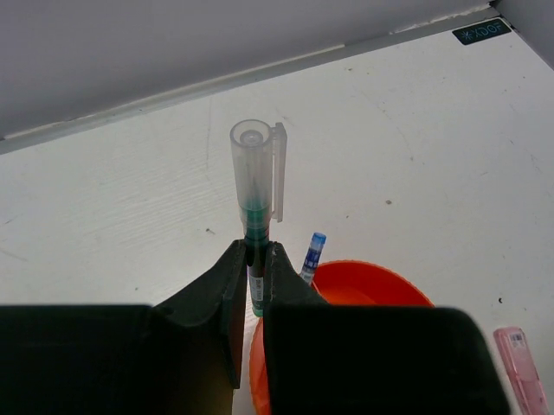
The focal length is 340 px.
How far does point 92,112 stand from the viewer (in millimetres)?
402

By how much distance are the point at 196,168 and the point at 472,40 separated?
1.588 feet

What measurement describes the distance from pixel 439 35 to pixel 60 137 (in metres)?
0.558

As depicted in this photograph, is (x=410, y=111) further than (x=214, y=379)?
Yes

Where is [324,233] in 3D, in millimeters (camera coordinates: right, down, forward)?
(58, 24, 368)

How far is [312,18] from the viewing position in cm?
45.2

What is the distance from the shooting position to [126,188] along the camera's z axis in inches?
14.23

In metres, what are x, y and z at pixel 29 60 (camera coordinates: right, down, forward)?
(-0.229, -0.143, 0.320)

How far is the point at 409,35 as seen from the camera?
0.527 metres

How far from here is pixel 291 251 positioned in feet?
1.165

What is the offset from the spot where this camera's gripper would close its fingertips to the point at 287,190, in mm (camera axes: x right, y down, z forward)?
(25, -39, 233)

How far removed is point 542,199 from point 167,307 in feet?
1.650

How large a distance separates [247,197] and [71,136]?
0.350 m

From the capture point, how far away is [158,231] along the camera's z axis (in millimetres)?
347

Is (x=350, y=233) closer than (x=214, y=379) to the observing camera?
No

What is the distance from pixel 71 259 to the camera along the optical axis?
0.325 metres

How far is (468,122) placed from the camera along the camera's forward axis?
1.508ft

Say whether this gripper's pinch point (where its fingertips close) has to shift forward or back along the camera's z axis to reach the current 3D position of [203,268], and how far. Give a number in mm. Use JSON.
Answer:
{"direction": "forward", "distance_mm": 188}

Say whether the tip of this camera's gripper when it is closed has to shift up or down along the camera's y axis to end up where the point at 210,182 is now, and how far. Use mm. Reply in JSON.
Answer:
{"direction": "up", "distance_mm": 48}

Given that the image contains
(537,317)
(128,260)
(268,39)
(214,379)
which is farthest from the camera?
(268,39)

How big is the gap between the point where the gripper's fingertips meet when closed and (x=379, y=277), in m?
0.150

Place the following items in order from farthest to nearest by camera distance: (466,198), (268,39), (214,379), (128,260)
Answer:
(268,39), (466,198), (128,260), (214,379)

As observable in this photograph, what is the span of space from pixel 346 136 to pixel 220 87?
0.569 ft

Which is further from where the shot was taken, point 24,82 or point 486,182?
point 486,182

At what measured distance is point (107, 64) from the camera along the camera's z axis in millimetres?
363

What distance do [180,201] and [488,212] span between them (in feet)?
1.182

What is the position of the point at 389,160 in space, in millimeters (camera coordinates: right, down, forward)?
(146, -62, 417)
